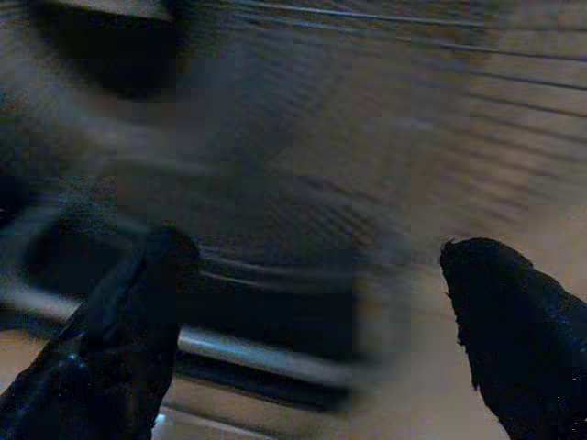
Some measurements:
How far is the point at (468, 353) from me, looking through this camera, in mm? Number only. 84
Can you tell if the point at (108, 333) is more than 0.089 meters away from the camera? No
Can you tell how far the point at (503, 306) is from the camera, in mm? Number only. 74
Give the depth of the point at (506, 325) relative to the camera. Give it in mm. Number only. 72
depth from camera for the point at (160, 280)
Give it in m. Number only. 0.077
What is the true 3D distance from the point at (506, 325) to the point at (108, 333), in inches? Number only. 2.9
